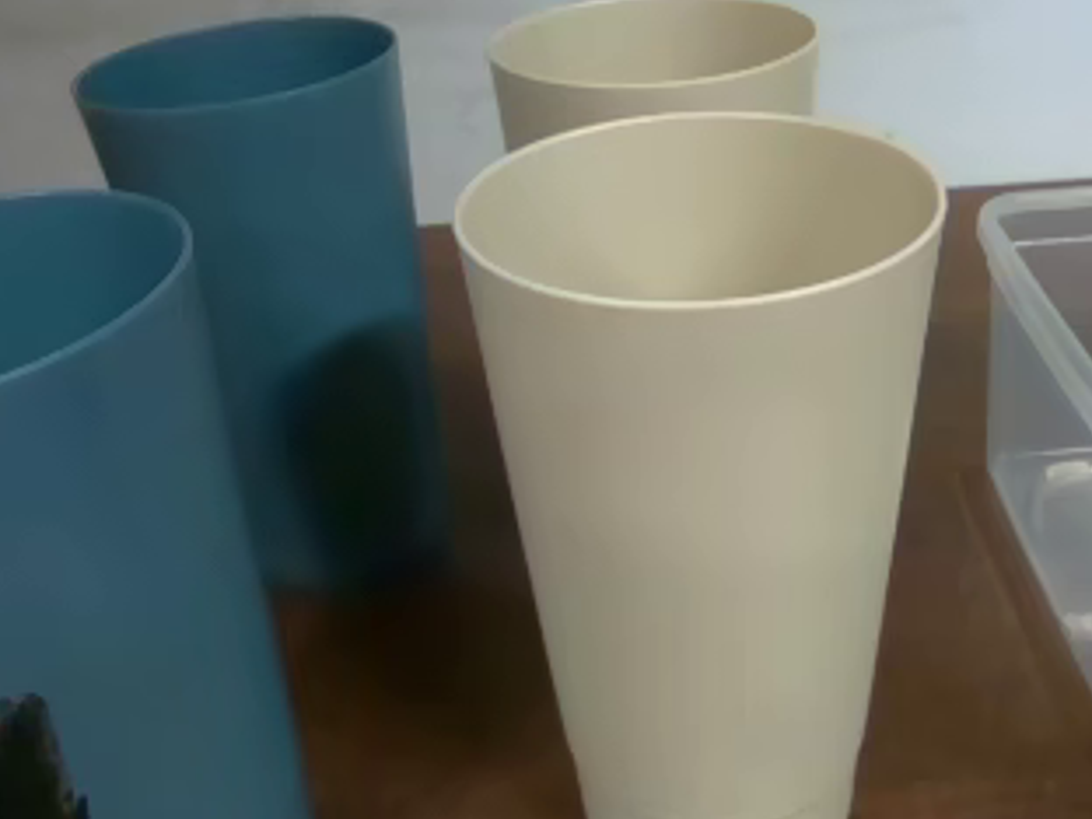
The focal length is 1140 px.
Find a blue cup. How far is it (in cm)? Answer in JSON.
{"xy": [246, 113], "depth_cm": 28.2}
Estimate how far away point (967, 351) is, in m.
0.477
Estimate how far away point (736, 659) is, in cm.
21.9
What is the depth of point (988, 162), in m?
0.624
